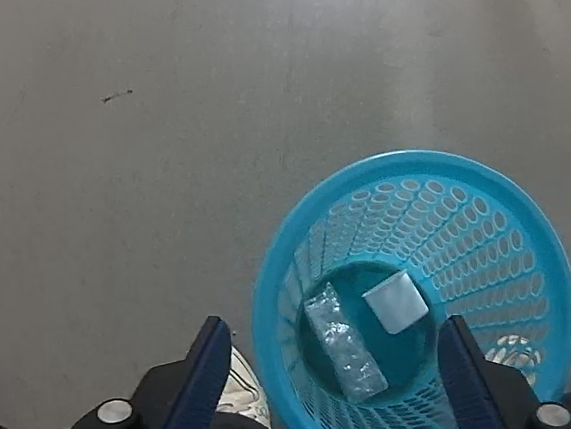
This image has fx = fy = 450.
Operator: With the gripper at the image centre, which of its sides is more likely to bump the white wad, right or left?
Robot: right
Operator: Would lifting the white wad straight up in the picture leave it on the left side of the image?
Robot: no
